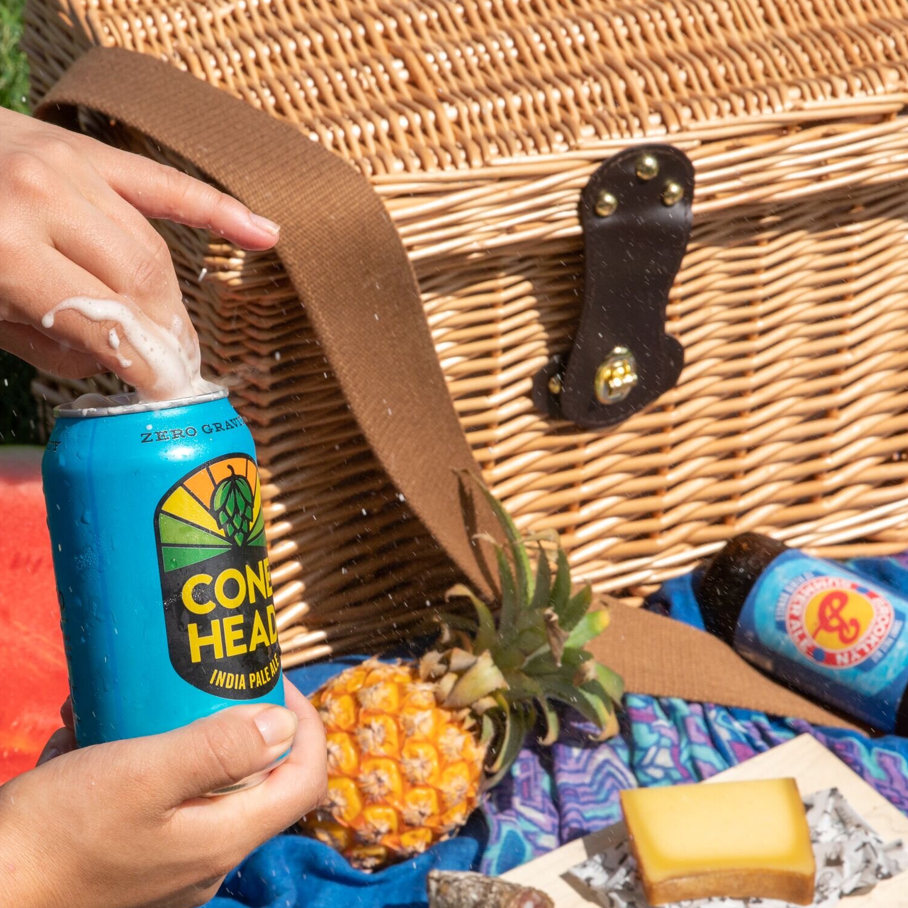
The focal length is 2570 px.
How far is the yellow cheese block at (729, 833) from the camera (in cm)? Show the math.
Endpoints: (632, 851), (811, 840)
True size: about 8.1 cm
Size in pixels = sqrt((811 - 632)^2 + (851 - 840)^2) = 179 px
Distance from the camera = focal length * true size / size in pixels = 2570 * 8.1 / 179 = 116.3 cm
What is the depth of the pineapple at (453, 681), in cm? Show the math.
Endpoints: (561, 548), (332, 847)
True size: about 17.9 cm
Size in pixels = sqrt((561 - 332)^2 + (847 - 548)^2) = 377 px
Distance from the camera = focal length * true size / size in pixels = 2570 * 17.9 / 377 = 122.0 cm
